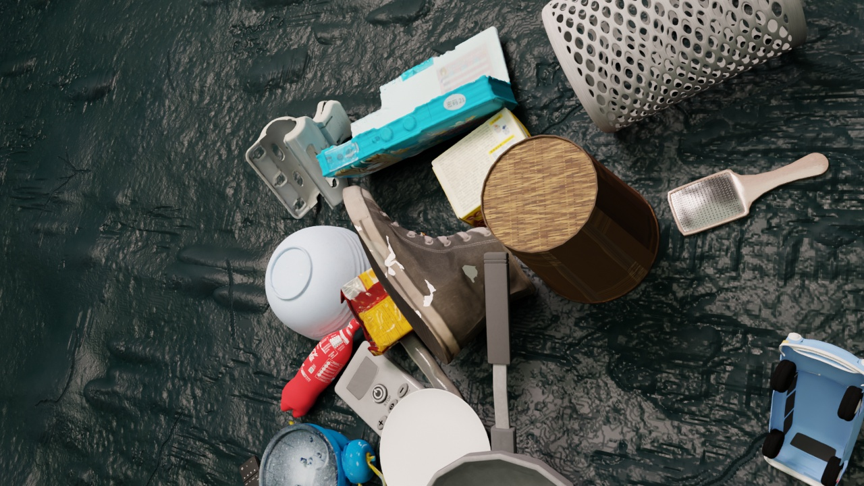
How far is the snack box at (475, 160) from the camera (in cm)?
68.3
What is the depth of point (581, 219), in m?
0.505
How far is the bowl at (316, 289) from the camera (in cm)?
77.4
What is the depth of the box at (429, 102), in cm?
73.8
